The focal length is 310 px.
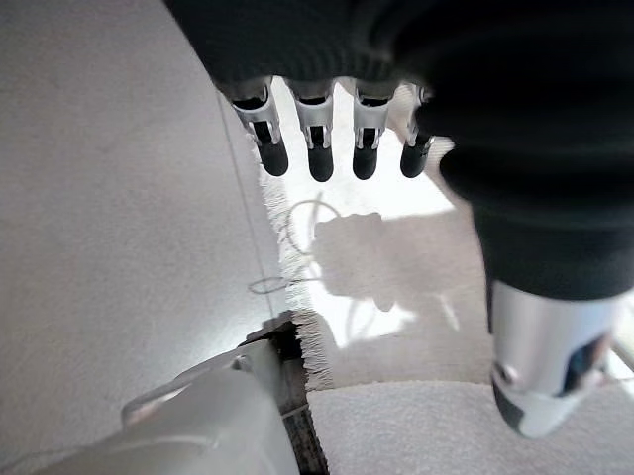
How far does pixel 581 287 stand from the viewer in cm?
7.5

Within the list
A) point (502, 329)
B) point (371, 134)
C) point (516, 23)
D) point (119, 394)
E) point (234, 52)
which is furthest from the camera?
point (119, 394)

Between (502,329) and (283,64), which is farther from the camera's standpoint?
(502,329)

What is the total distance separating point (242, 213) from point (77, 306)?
30.6 centimetres

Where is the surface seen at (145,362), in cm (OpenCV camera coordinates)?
(-27.9, 16.8, 48.6)

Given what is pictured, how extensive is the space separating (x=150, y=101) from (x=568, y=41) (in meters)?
0.713

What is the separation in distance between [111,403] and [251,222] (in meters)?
0.351

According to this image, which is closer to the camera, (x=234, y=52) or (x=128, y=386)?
(x=234, y=52)

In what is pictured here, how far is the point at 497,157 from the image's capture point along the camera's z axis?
6.5 centimetres

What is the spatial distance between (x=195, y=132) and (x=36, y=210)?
1.015 feet

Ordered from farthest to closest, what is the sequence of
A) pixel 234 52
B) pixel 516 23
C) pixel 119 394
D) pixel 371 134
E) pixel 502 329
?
pixel 119 394 > pixel 371 134 > pixel 502 329 > pixel 234 52 > pixel 516 23

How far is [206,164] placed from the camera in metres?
0.551

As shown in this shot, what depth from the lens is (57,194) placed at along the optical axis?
1.808 feet

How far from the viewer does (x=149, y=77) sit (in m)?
0.614

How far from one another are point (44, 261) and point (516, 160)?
2.260 feet

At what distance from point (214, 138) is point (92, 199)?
23.7 centimetres

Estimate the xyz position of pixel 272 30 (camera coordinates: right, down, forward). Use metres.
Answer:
(-0.011, -0.049, 0.067)

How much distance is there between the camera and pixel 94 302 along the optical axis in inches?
19.98

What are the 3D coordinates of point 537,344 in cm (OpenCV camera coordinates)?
(6.4, 2.7, 9.3)

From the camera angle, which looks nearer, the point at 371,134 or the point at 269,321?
the point at 371,134

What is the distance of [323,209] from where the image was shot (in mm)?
448

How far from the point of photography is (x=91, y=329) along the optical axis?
0.500 metres

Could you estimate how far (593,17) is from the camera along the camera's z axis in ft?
0.161
